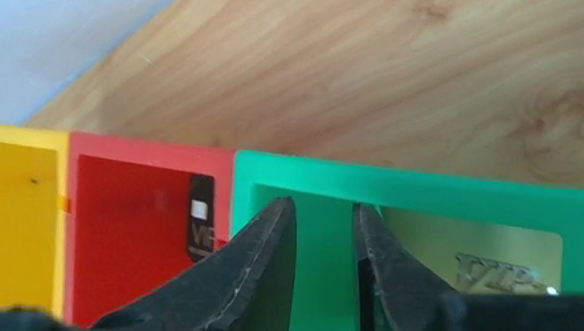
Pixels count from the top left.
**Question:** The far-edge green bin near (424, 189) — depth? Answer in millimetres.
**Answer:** 147 millimeters from the camera.

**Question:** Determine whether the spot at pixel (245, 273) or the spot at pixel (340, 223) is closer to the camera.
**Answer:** The spot at pixel (245, 273) is in front.

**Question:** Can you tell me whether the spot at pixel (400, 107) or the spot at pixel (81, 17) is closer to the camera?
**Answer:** Closer: the spot at pixel (400, 107)

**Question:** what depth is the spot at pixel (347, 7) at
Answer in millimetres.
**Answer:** Approximately 261 millimeters.

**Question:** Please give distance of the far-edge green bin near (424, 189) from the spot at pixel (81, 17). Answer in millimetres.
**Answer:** They're about 287 millimeters apart.

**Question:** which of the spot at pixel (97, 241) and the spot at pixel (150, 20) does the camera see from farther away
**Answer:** The spot at pixel (150, 20) lies farther out.

